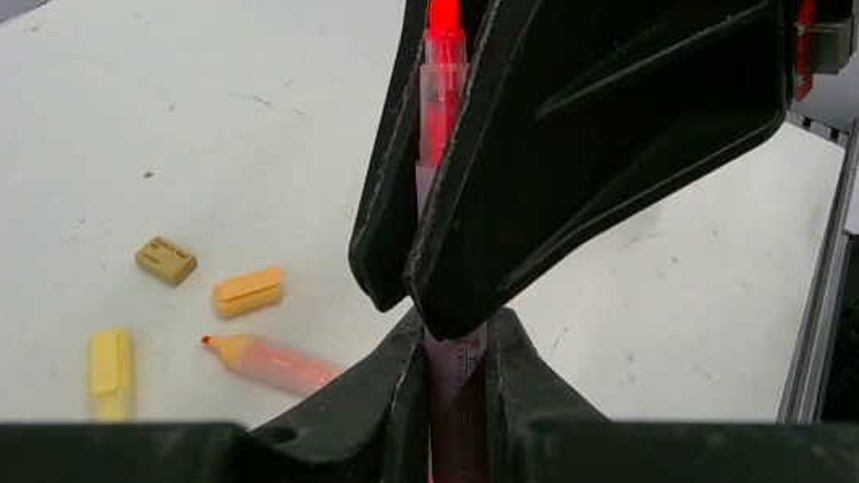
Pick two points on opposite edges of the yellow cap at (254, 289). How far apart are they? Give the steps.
Real span ≈ 4.4 cm
Opposite edges: (214, 303), (282, 280)
Apparent span = √((282 − 214)² + (303 − 280)²) = 72 px
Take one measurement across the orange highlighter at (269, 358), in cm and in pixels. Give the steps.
Real span ≈ 2.4 cm
Opposite edges: (262, 382), (275, 344)
Apparent span = √((275 − 262)² + (382 − 344)²) = 40 px
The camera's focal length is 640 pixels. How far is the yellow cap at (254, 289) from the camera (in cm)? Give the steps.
Distance = focal length × real span ÷ apparent span = 640 × 4.4 ÷ 72 = 39.1 cm
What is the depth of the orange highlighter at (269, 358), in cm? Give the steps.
Distance = focal length × real span ÷ apparent span = 640 × 2.4 ÷ 40 = 38.4 cm
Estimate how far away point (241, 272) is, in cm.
43.6
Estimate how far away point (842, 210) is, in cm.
55.5
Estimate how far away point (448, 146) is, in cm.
9.6
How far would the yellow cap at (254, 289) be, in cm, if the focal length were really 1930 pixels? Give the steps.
Distance = focal length × real span ÷ apparent span = 1930 × 4.4 ÷ 72 = 117.9 cm
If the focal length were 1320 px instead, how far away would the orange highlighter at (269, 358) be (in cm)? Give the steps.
Distance = focal length × real span ÷ apparent span = 1320 × 2.4 ÷ 40 = 79.2 cm
